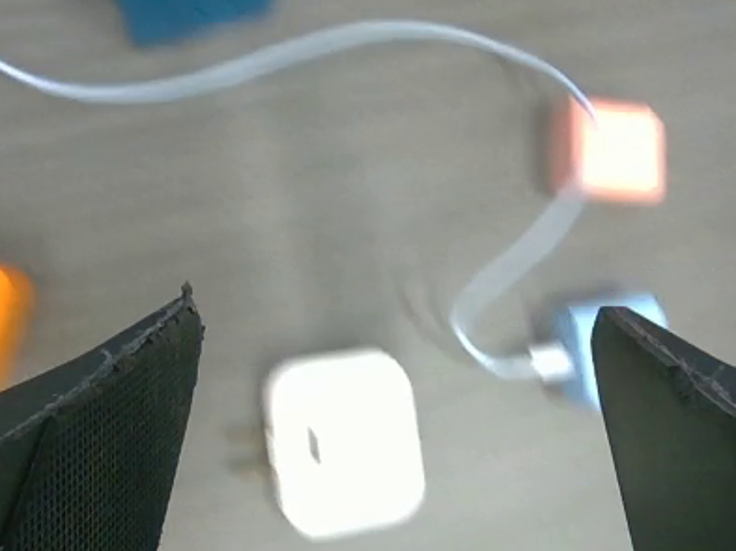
Distance of the white adapter at pixel (340, 419) from the lens? Round it.
29cm
What gripper opening do I need for the pink cube at pixel (611, 157)? Round it.
5cm
Checking: how far is the pink cube at pixel (611, 157) from my camera right now? Round it.
32cm
